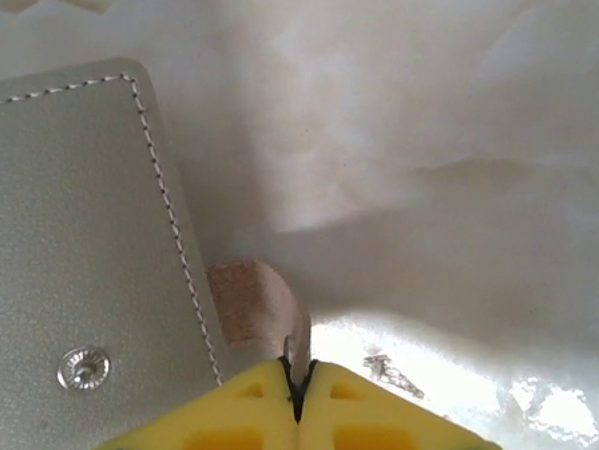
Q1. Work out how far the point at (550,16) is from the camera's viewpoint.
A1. about 3.5 in

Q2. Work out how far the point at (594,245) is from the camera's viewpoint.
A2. about 3.8 in

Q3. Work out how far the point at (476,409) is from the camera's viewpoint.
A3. about 4.4 in

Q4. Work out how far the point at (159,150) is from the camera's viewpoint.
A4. about 3.7 in

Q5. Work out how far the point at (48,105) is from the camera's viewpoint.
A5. about 3.3 in

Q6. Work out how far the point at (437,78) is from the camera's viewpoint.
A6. about 3.8 in

